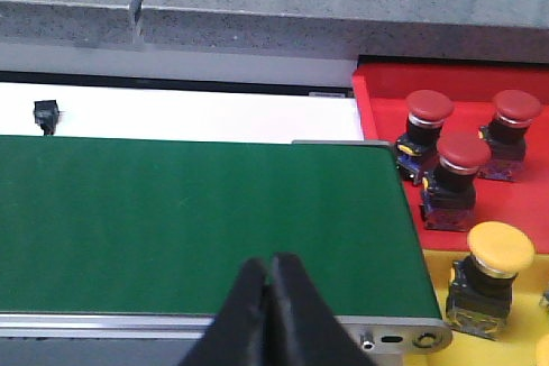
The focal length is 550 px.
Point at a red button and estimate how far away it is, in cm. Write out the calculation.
Location: (430, 106)
Endpoints: (408, 106), (453, 106)
Apparent size = 453 − 408 = 45 px
Actual size ≈ 3.6 cm
Depth = focal length × actual size / apparent size = 550 × 3.6 / 45 = 44.0 cm
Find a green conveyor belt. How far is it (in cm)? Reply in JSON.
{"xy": [28, 223], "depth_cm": 34.1}
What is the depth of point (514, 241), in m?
0.334
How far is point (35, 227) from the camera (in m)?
0.339
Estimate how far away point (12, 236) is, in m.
0.333
